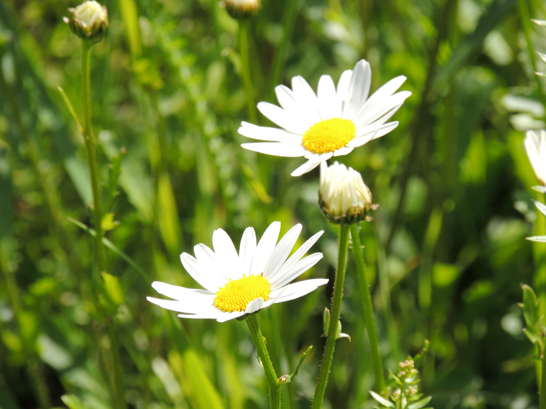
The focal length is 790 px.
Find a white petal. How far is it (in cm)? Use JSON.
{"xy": [186, 305], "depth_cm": 19.2}
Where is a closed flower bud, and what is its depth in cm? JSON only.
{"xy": [344, 194], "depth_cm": 17.4}
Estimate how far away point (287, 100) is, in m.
0.235
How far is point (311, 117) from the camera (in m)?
0.231
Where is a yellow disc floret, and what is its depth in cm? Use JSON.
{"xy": [241, 293], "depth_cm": 19.0}
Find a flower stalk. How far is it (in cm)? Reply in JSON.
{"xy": [91, 151], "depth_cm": 21.1}
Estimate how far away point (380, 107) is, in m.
0.214
